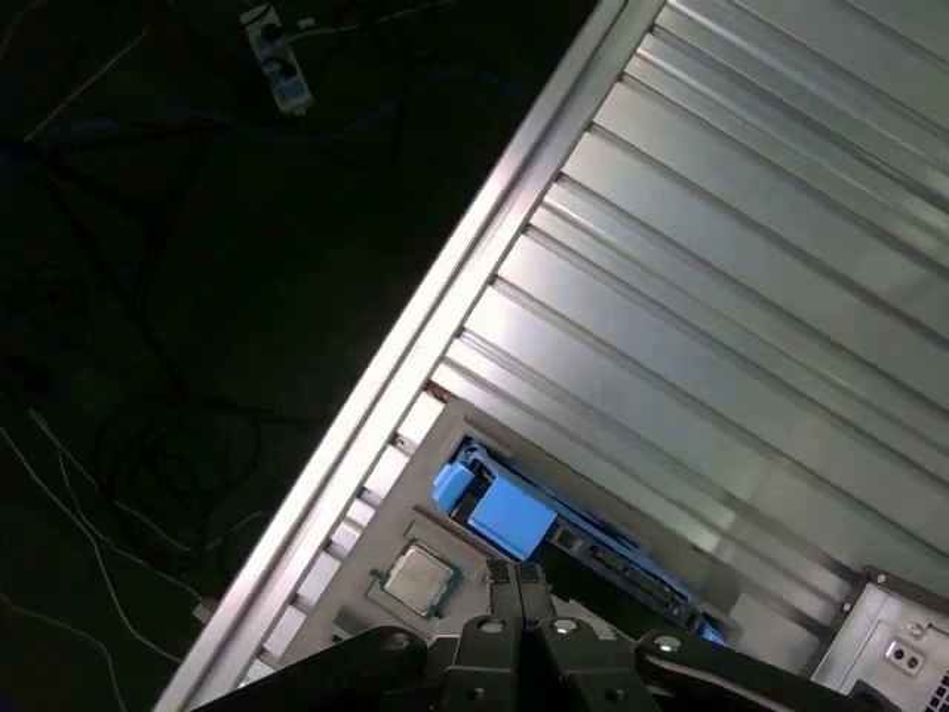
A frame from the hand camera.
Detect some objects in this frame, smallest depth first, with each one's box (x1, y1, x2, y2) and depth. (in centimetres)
- white power strip: [240, 4, 314, 116], 120.5 cm
- black tripod: [0, 119, 233, 396], 120.7 cm

